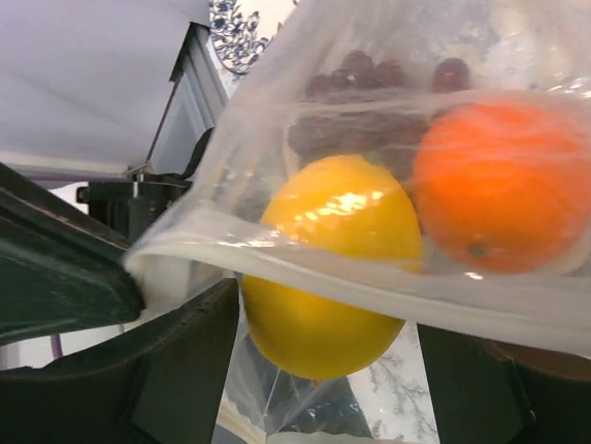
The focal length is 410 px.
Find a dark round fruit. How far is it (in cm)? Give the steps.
Location: (452, 71)
Opposite edges: (433, 75), (469, 75)
Apparent span = 469 − 433 = 36 px
Physical span ≈ 2.3 cm
Depth = focal length × physical span ÷ apparent span = 410 × 2.3 ÷ 36 = 26.2 cm
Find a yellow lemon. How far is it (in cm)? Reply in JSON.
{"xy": [345, 205], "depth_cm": 12.2}
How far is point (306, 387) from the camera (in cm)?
34.2
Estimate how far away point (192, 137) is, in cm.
55.0
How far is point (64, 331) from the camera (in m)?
0.095
